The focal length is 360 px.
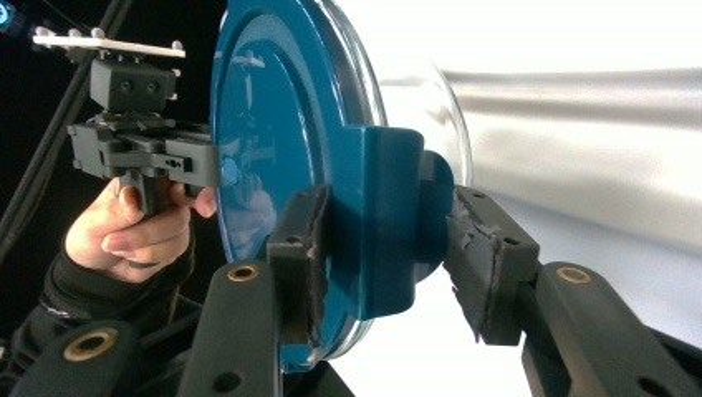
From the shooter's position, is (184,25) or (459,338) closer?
(459,338)

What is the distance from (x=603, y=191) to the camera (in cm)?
26.8

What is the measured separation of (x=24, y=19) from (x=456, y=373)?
1.24 metres

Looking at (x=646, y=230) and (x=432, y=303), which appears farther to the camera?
(x=432, y=303)

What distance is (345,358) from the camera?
15.99 inches

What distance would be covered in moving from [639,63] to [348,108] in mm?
312

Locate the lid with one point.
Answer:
(274,124)

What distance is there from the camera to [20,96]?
0.93 meters

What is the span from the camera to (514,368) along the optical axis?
28.0cm

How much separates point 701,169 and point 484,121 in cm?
17.5

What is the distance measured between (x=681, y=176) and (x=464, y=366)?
0.699ft

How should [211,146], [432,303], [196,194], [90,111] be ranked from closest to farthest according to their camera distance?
[211,146]
[196,194]
[432,303]
[90,111]

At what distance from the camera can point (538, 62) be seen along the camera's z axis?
1.146ft

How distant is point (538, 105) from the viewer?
332mm

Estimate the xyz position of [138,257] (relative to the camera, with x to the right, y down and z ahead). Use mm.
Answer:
(-161, 45, 272)

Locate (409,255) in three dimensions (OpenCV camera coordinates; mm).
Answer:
(14, 14, 88)

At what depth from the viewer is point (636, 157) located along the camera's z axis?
26.0 cm

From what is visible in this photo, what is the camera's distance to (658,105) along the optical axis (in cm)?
26.2
